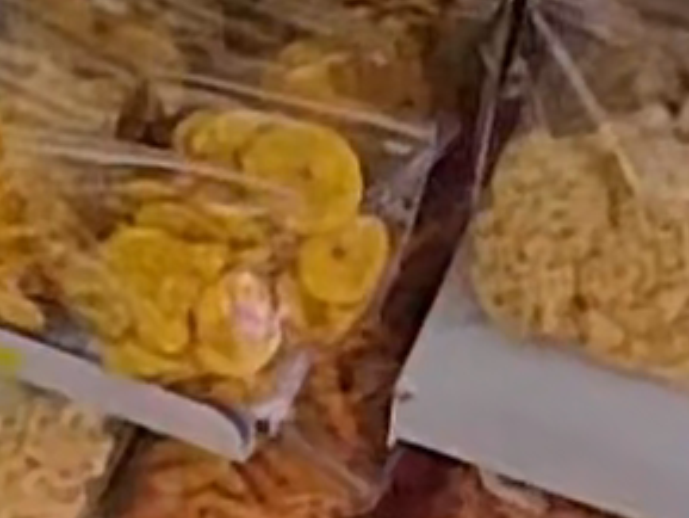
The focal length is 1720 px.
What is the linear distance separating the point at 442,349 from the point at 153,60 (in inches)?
7.09

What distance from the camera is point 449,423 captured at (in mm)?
762

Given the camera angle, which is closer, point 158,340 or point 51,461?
point 158,340

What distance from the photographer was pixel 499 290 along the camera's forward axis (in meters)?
0.746

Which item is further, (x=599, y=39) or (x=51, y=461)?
(x=51, y=461)

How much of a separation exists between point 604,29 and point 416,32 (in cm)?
10.1

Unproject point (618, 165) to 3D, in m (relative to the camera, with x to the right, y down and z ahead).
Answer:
(0.111, -0.038, 0.698)

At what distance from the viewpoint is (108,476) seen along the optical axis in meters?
0.978

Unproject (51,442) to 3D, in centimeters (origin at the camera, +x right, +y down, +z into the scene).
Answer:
(-16.3, 10.2, 95.2)

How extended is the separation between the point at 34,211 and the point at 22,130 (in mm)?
36

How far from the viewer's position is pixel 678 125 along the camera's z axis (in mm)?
700

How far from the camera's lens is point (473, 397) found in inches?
29.90

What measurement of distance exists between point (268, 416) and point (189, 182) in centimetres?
11.9

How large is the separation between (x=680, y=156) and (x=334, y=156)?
0.140m

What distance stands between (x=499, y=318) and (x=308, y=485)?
239 mm

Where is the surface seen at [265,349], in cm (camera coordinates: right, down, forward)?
(-3.3, 3.7, 70.9)

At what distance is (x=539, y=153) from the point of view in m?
0.720

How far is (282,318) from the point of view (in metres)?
0.721

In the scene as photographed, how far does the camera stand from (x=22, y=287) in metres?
0.727

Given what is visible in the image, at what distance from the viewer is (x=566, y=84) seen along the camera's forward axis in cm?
70.6
